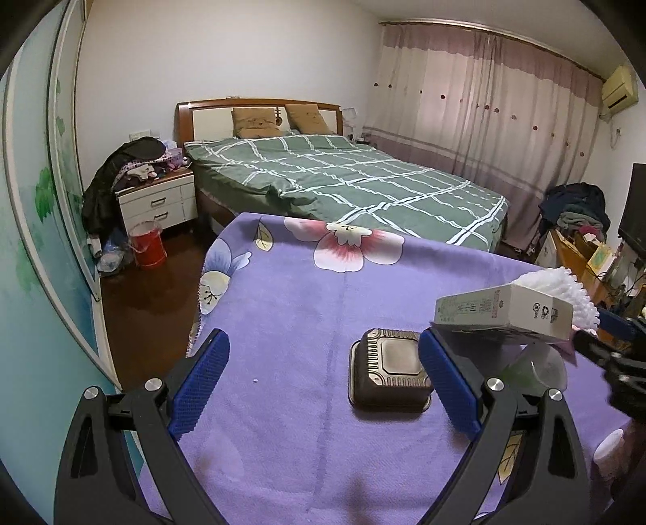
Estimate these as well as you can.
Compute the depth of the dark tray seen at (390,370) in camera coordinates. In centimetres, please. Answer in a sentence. Relative to the camera, the dark tray seen at (390,370) sits at a depth of 16.3 centimetres.
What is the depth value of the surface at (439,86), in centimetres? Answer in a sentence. The surface at (439,86) is at a depth of 215.6 centimetres.
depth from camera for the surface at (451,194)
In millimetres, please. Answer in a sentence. From where the picture was taken, the surface at (451,194) is about 1352 millimetres away.
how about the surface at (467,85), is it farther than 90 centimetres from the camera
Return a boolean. true
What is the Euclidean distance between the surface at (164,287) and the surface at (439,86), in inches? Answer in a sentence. The surface at (164,287) and the surface at (439,86) sit about 134.8 inches from each other.
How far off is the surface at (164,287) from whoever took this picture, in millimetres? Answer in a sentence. The surface at (164,287) appears at a camera distance of 1279 millimetres.
